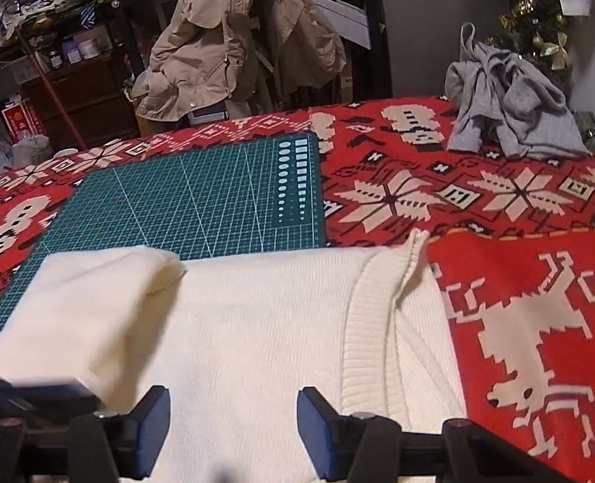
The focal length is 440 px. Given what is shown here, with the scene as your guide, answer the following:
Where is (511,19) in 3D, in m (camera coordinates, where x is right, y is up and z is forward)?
(0.728, 0.742, 1.199)

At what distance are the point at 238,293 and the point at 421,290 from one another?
122mm

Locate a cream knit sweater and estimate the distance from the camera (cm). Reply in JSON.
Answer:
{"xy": [250, 326], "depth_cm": 26.3}

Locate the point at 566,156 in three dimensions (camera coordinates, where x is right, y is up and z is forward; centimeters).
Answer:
(29.1, 9.7, 40.3)

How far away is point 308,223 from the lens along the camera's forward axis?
0.371 meters

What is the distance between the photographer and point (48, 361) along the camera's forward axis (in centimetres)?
25.6

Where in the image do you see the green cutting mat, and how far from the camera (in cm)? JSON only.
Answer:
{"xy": [191, 195], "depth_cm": 44.4}

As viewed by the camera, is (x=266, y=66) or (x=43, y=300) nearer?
(x=43, y=300)

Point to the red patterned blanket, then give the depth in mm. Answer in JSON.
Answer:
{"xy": [576, 314], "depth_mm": 250}

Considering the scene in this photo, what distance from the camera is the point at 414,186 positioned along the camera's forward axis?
14.98 inches

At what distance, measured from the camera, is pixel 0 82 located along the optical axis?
2.048 metres

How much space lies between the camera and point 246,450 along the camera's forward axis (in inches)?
7.80

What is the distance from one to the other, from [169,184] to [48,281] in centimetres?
18.7

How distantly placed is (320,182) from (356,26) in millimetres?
1382

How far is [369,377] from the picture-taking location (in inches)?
8.72

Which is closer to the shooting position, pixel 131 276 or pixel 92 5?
pixel 131 276

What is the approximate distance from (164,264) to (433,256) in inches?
7.66

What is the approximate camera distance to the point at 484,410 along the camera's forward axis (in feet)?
0.694

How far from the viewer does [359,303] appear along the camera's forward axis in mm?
262

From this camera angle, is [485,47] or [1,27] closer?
[485,47]
